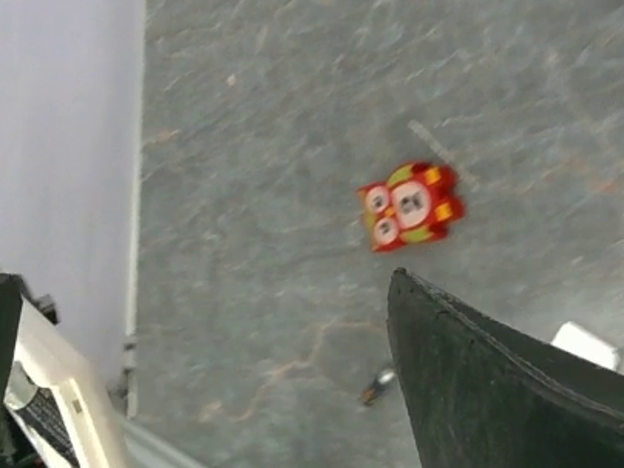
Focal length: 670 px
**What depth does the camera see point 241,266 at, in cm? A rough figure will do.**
61 cm.

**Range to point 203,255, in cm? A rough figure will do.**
The camera is 65 cm from point 203,255.

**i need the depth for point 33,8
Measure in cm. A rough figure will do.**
That's 68 cm.

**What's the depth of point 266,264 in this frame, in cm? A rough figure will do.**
Point 266,264 sits about 59 cm away.

